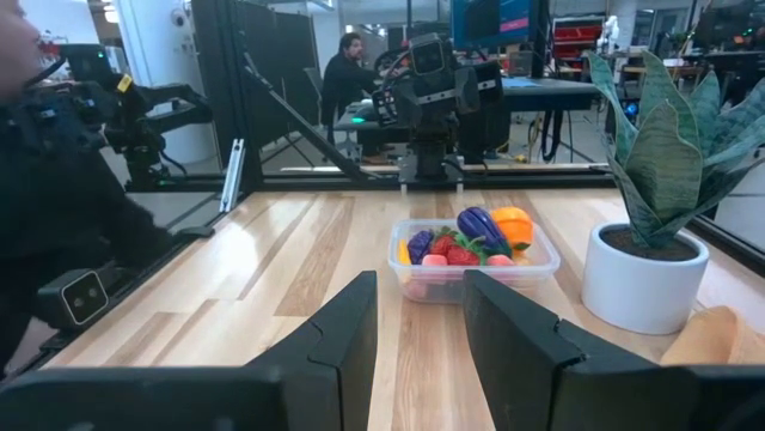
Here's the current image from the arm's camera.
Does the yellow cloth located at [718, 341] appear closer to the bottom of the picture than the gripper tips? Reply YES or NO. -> YES
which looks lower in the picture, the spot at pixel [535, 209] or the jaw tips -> the jaw tips
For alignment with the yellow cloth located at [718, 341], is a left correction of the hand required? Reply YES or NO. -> NO
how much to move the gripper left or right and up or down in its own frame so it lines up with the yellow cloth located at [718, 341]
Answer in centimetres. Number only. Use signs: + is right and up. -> (26.5, -15.2)
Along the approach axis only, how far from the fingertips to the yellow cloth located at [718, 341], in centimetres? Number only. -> 16.6
